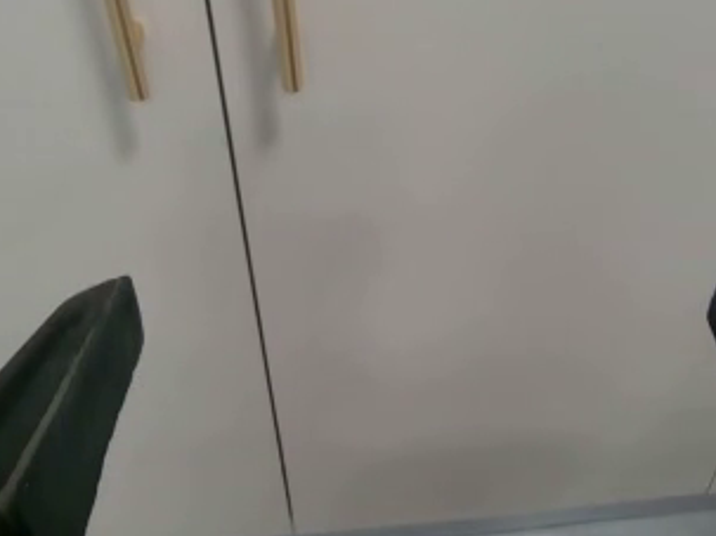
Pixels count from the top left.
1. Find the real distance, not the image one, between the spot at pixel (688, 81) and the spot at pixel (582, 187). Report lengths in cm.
8.2
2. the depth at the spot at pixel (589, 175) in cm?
47.0
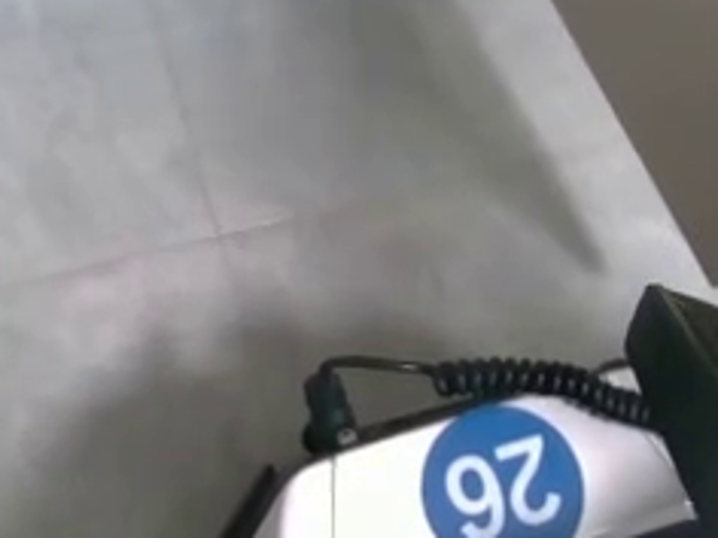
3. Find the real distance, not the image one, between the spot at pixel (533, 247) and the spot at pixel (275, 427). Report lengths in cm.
28.0
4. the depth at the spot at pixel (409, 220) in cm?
87.1
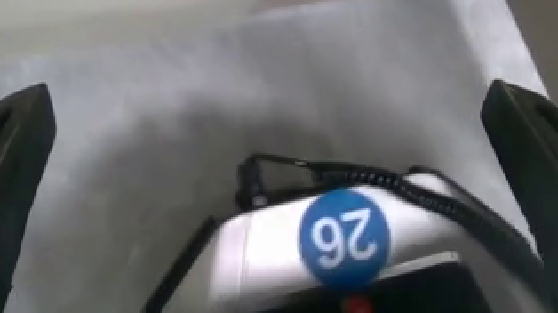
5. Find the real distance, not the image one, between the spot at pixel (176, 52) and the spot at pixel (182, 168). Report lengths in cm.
15.6
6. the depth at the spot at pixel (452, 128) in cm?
90.4
